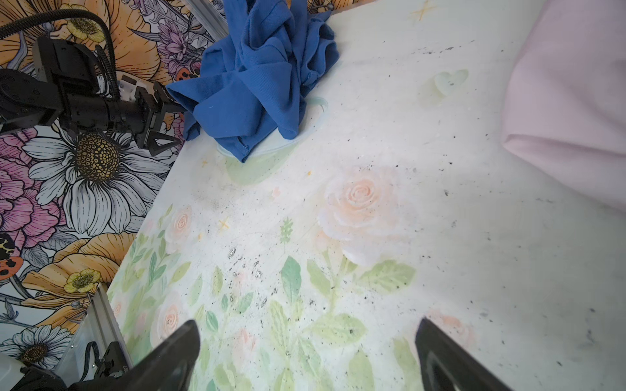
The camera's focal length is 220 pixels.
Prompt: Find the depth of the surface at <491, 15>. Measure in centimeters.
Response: 25.4 cm

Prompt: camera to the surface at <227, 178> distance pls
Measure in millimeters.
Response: 432 mm

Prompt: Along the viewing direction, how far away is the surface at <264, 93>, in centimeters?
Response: 31.8 cm

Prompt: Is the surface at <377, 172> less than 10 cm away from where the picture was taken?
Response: no

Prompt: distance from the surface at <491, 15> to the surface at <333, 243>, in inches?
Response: 12.2 in

